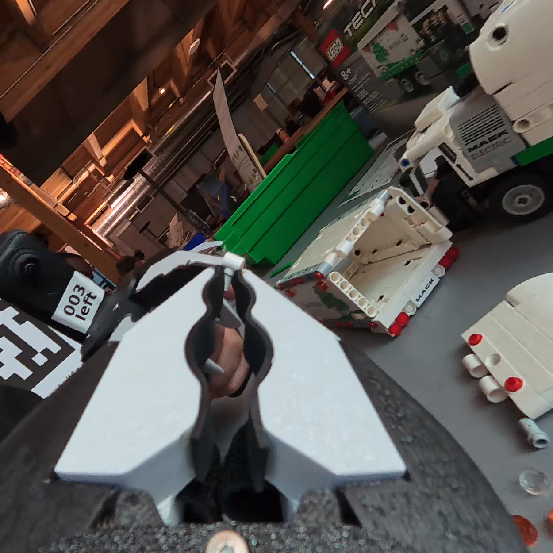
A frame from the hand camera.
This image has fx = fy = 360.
Q1. If I drew a straight line from the surface at (22,296) to the surface at (25,154), how long would it be?
Options: 425.6 centimeters | 913.3 centimeters
A1. 425.6 centimeters

Q2. If I drew a straight line from the surface at (495,496) to the surface at (27,208), how long would it be?
Options: 294.1 centimeters | 196.8 centimeters | 439.6 centimeters | 656.9 centimeters
A2. 439.6 centimeters

Q3. If I drew a straight line from the surface at (206,330) to the surface at (463,336), how long would it be?
Options: 7.5 centimeters | 4.1 centimeters | 13.7 centimeters
A3. 13.7 centimeters

Q4. What is the distance between the camera and the surface at (516,28)?
Options: 9.0 centimeters | 17.6 centimeters | 34.3 centimeters
A4. 17.6 centimeters

Q5. I need to know which of the surface at (463,336) and the surface at (206,330) is farther from the camera.
Options: the surface at (206,330) | the surface at (463,336)
A5. the surface at (463,336)

Q6. Compute the depth of the surface at (495,496) in camera coordinates.
Options: 3.1 centimeters | 24.7 centimeters | 12.4 centimeters | 6.2 centimeters
A6. 6.2 centimeters

Q7. Along the optical axis, what's the offset from the surface at (22,296) to the surface at (25,154)?
Options: 709.3 centimeters | 326.8 centimeters
A7. 326.8 centimeters

